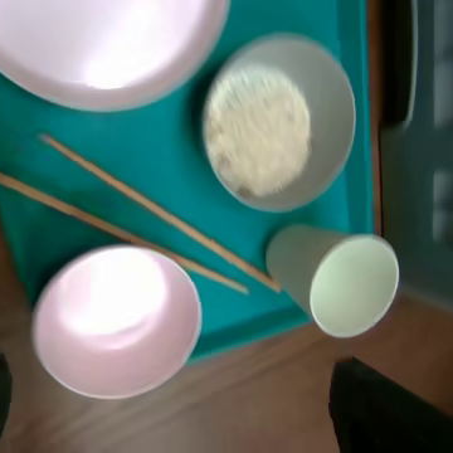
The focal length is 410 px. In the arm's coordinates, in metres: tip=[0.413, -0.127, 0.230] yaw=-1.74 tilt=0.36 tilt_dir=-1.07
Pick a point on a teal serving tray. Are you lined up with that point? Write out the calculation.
Teal serving tray: at (141, 142)
Spot straight below the gripper: (85, 203)
Offset right in the image ≈ 0.043 m
Offset up in the image ≈ 0.045 m
Image right, in the arm's axes = (cos(yaw), sin(yaw)) = (cos(-1.74), sin(-1.74)) = (-0.168, -0.986)
Image up, in the arm's axes = (-sin(yaw), cos(yaw)) = (0.986, -0.168)
Move = offset right × image right + offset up × image up = 0.043 × (-0.168, -0.986) + 0.045 × (0.986, -0.168) = (0.037, -0.050) m
New position = tip + move = (0.413, -0.127) + (0.037, -0.050) = (0.450, -0.177) m
Length of the move = √(0.037² + (-0.050)²) = 0.062 m
Lined up (within 0.02 m)? 0.062 ≥ 0.02, so no
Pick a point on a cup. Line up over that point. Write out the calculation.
Cup: at (335, 288)
Spot straight below the gripper: (85, 203)
Offset right in the image ≈ 0.181 m
Offset up in the image ≈ -0.064 m
Image right, in the arm's axes = (cos(yaw), sin(yaw)) = (cos(-1.74), sin(-1.74)) = (-0.168, -0.986)
Image up, in the arm's axes = (-sin(yaw), cos(yaw)) = (0.986, -0.168)
Move = offset right × image right + offset up × image up = 0.181 × (-0.168, -0.986) + (-0.064) × (0.986, -0.168) = (-0.094, -0.168) m
New position = tip + move = (0.413, -0.127) + (-0.094, -0.168) = (0.319, -0.295) m
Length of the move = √((-0.094)² + (-0.168)²) = 0.193 m
Lined up to begin with (within 0.02 m)? 0.193 ≥ 0.02, so no
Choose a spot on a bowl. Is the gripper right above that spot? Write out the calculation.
Bowl: at (118, 310)
Spot straight below the gripper: (85, 203)
Offset right in the image ≈ 0.022 m
Offset up in the image ≈ -0.090 m
Image right, in the arm's axes = (cos(yaw), sin(yaw)) = (cos(-1.74), sin(-1.74)) = (-0.168, -0.986)
Image up, in the arm's axes = (-sin(yaw), cos(yaw)) = (0.986, -0.168)
Move = offset right × image right + offset up × image up = 0.022 × (-0.168, -0.986) + (-0.090) × (0.986, -0.168) = (-0.092, -0.007) m
New position = tip + move = (0.413, -0.127) + (-0.092, -0.007) = (0.321, -0.134) m
Length of the move = √((-0.092)² + (-0.007)²) = 0.092 m
Lined up (within 0.02 m)? 0.092 ≥ 0.02, so no
